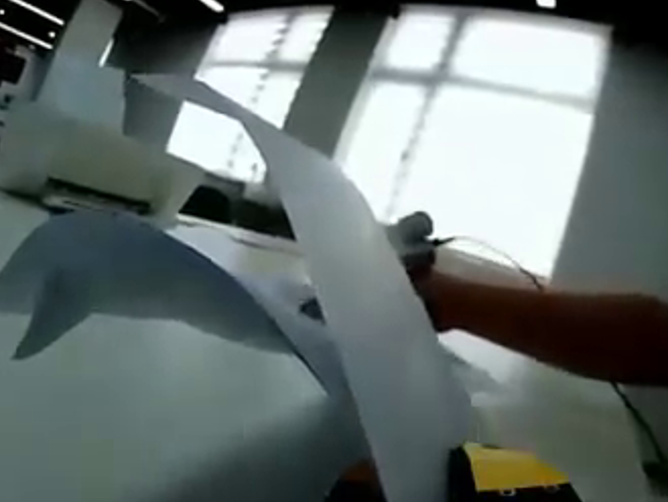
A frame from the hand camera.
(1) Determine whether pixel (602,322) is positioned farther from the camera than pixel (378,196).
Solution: nope
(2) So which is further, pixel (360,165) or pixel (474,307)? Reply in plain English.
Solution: The more distant is pixel (360,165).
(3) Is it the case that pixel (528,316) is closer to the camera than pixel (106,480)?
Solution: nope
